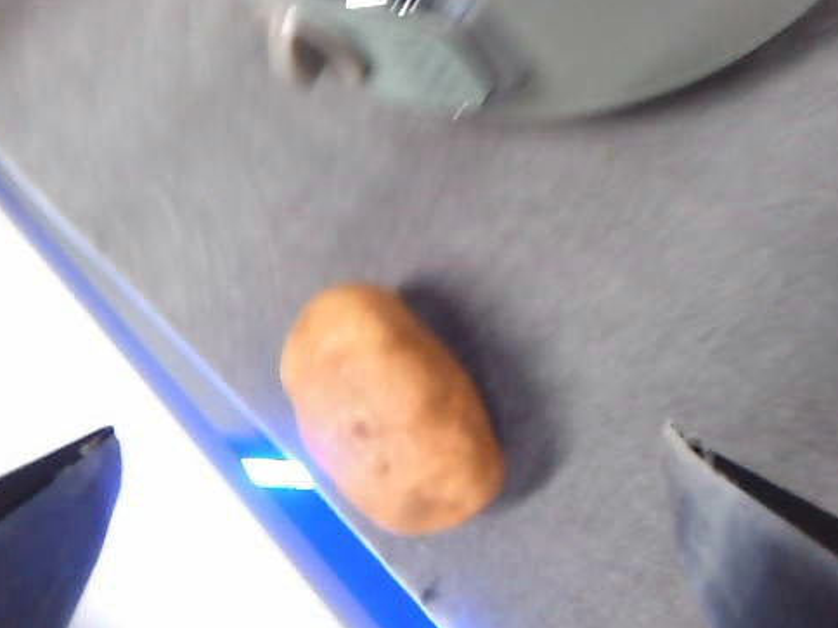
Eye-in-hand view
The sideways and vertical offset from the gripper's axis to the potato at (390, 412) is 5 mm left and 57 mm down.
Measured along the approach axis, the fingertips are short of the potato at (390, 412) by 112 mm.
